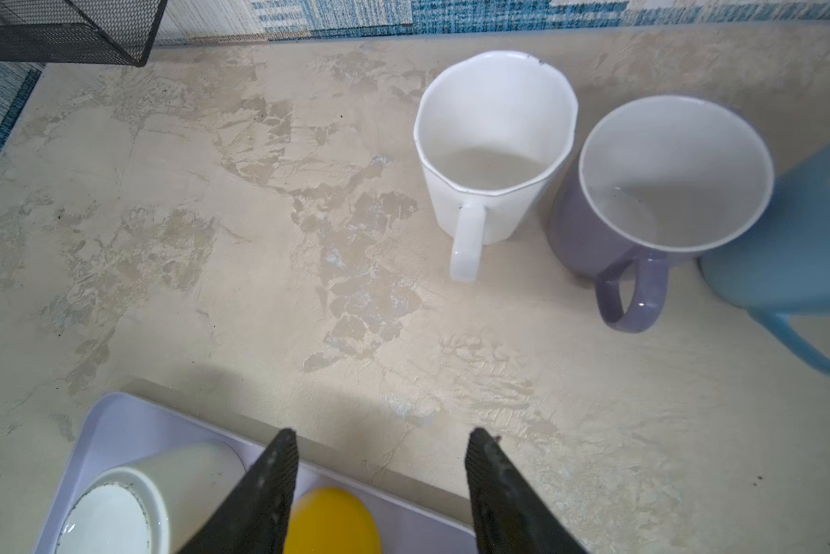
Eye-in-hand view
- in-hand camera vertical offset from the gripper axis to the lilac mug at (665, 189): 0.037 meters up
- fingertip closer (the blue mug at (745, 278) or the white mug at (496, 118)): the white mug
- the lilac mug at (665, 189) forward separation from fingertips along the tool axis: 0.162 meters
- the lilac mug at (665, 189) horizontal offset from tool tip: 0.207 meters right
